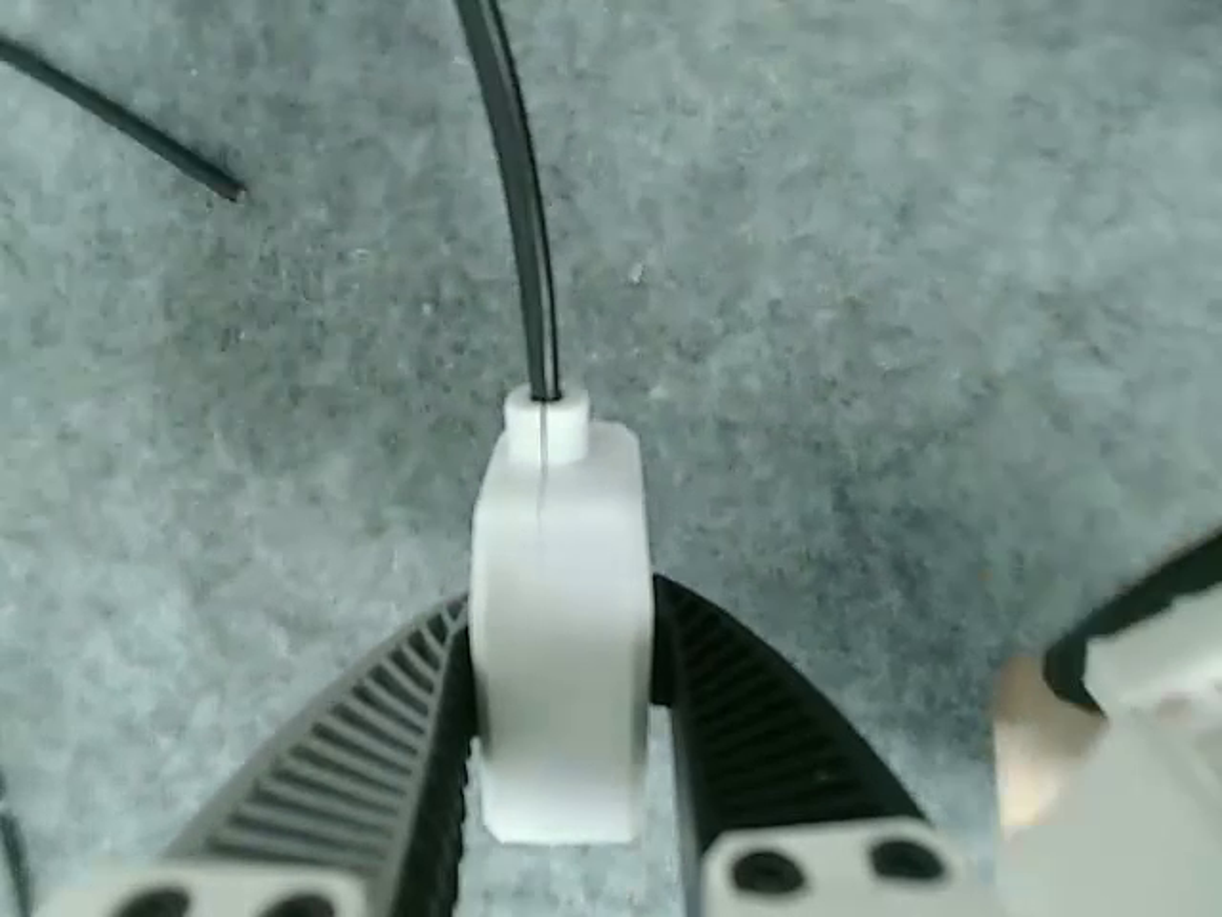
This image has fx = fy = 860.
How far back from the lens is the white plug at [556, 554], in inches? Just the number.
4.1
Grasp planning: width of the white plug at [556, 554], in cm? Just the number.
2.3
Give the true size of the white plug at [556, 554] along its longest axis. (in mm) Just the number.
60
